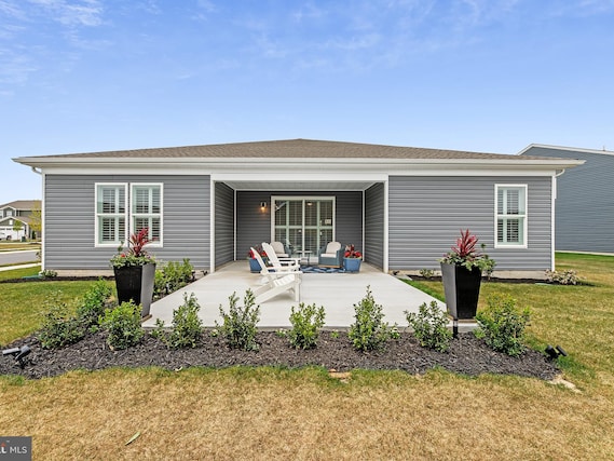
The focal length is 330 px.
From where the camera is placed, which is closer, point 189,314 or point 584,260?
point 189,314

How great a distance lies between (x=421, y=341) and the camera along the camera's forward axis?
11.5ft

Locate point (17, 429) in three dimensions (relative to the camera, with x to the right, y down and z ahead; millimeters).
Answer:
(-1927, 1322, 2168)

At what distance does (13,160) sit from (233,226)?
20.2ft

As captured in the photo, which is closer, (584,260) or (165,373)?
(165,373)

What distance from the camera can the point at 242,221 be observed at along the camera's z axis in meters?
12.1

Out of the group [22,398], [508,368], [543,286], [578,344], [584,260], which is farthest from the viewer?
[584,260]

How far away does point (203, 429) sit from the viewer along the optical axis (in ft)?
7.21

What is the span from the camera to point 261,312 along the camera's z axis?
4635 mm

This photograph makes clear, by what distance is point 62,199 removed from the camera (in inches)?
338

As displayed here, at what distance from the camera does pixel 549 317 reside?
196 inches

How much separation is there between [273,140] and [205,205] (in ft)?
25.2

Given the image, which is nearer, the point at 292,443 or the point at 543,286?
the point at 292,443

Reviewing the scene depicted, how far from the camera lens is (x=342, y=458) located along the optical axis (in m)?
1.94

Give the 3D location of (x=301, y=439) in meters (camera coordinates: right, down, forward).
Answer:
(-0.04, 1.33, 2.09)

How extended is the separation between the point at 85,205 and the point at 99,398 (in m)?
7.66

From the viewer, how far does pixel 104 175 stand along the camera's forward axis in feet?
28.3

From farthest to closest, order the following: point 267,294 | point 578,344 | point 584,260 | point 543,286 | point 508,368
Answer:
point 584,260, point 543,286, point 267,294, point 578,344, point 508,368

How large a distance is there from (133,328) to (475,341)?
3.69 metres

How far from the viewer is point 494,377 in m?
2.96

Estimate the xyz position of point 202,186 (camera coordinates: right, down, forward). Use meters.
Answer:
(-2.80, -1.18, 8.75)

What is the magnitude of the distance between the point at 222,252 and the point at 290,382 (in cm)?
784

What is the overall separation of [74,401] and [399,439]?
240cm
